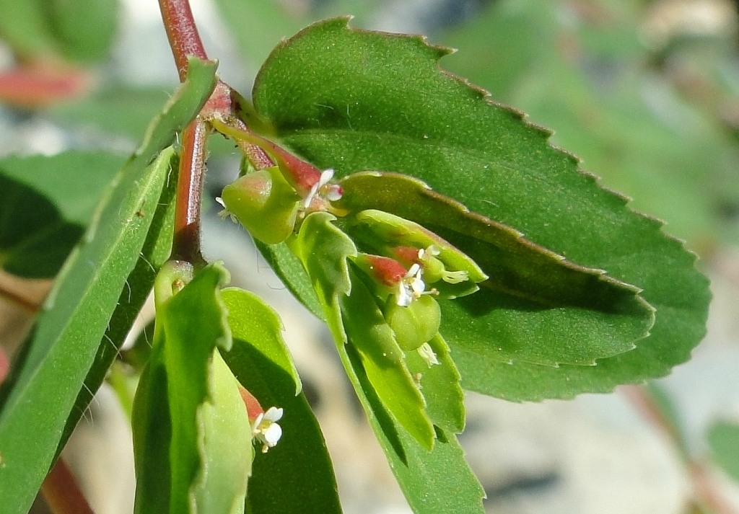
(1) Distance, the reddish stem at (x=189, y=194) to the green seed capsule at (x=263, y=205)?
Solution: ~0.003 metres
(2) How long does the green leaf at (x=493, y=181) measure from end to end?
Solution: ~0.017 metres
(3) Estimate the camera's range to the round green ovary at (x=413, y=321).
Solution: ~0.038 metres
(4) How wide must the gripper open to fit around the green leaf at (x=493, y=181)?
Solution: ~0.008 metres
